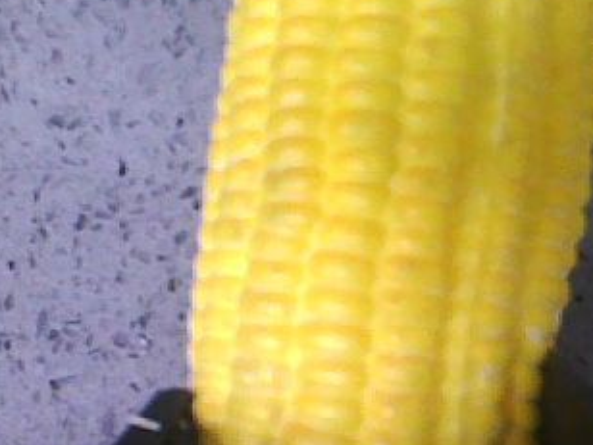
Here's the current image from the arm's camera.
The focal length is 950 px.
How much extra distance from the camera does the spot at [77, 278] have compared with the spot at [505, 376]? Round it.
By about 0.05 metres.

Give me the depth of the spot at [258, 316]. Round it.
About 0.11 metres.

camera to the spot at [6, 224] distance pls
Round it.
0.16 metres.

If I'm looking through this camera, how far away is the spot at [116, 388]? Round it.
About 0.15 metres.

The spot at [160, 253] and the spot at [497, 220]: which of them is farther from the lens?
The spot at [160, 253], it's more distant.

